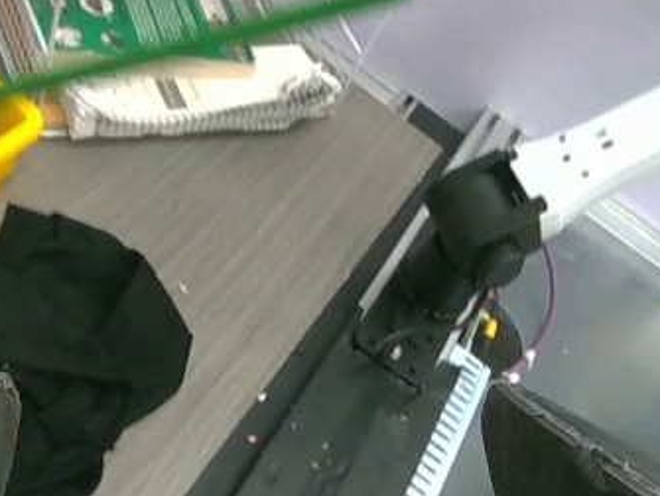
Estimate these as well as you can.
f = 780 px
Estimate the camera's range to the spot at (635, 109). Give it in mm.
Maybe 574 millimeters.
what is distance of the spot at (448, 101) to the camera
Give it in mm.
That's 926 millimeters.
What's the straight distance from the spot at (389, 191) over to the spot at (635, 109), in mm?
251 millimeters
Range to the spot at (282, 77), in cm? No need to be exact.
Around 73 centimeters.
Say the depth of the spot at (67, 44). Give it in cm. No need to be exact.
Looks like 63 centimeters.
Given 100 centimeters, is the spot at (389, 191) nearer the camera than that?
yes
